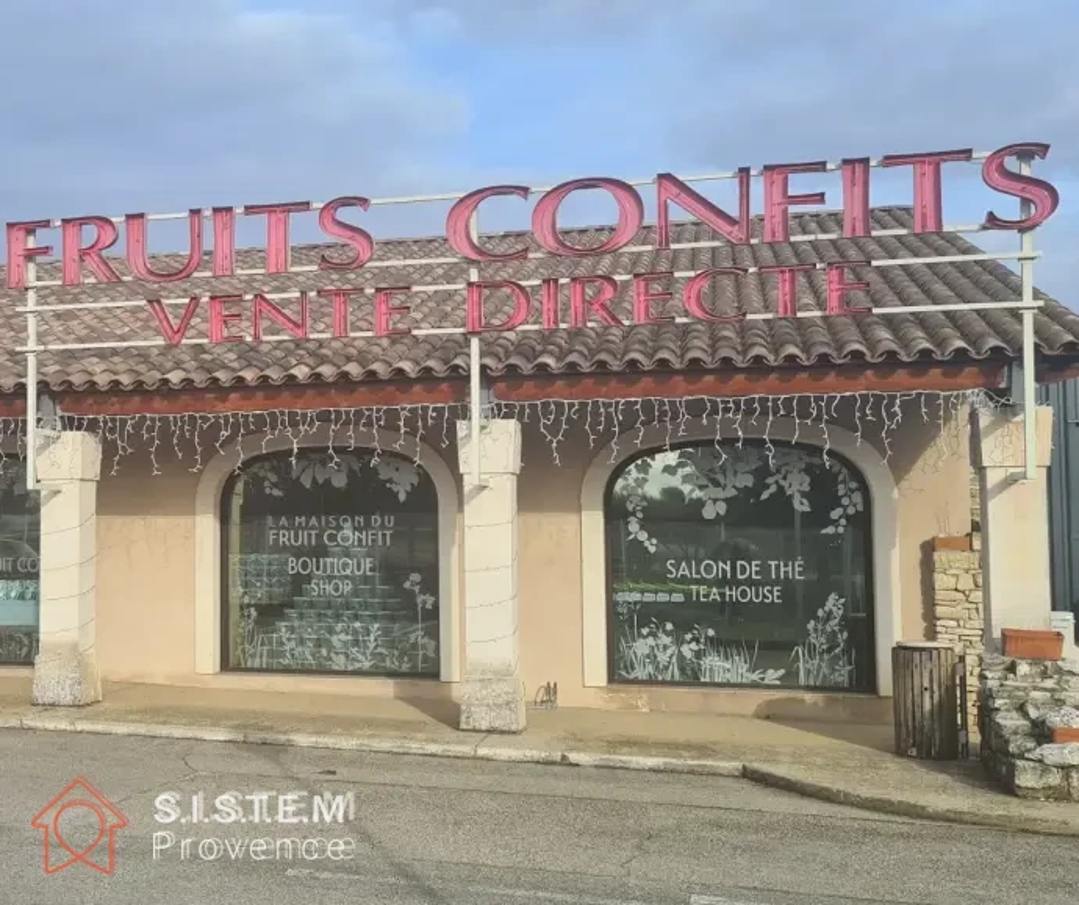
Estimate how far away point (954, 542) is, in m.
10.473
